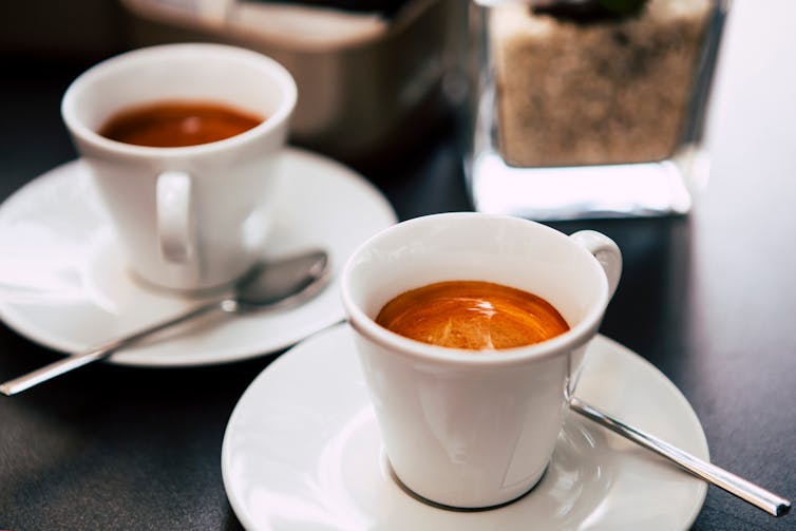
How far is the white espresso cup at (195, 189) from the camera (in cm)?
49.0
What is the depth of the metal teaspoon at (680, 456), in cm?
39.1
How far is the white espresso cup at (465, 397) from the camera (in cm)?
39.2
